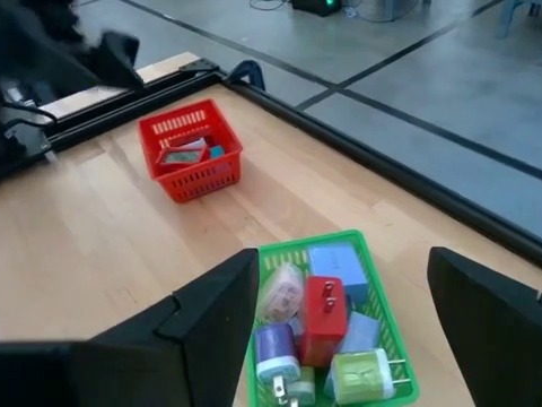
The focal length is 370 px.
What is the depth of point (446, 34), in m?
2.94
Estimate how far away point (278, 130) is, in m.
0.58
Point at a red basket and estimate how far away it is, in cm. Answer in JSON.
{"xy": [195, 119], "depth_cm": 55.1}
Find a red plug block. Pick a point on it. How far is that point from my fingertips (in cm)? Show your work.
Where the fingertips would meet: at (349, 263), depth ≈ 10.9 cm
Red plug block: at (323, 314), depth ≈ 25.5 cm
Forward = object depth - fingertip depth = 25.5 - 10.9 = 14.6 cm
Right of the fingertips ≈ -0.4 cm
Down from the fingertips ≈ 6.0 cm
Distance = √(forward² + right² + down²) = √(14.6² + (-0.4)² + 6.0²) = 15.8 cm
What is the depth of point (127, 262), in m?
0.41
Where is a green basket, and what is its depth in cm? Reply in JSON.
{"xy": [290, 250], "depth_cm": 34.0}
